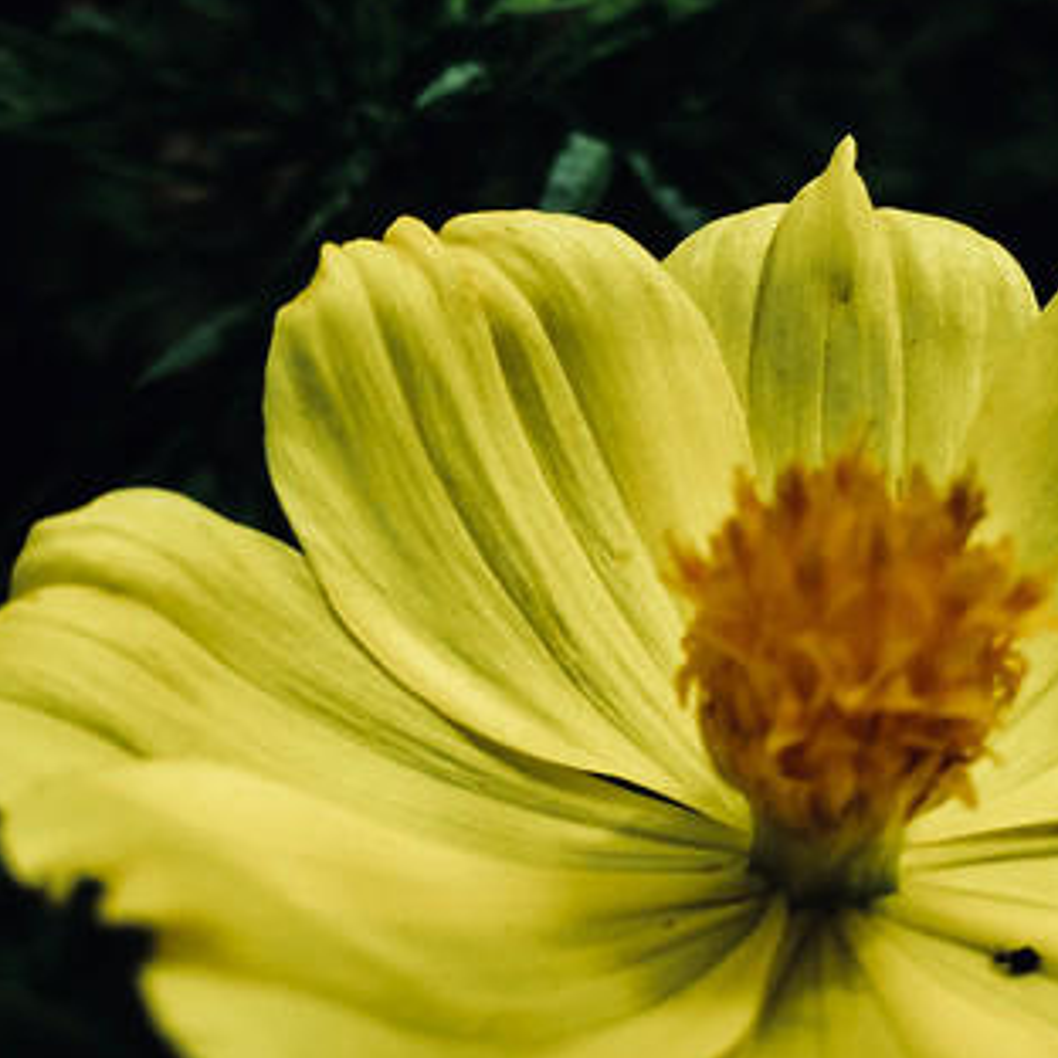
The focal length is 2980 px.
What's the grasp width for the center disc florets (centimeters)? 1.1 centimetres.
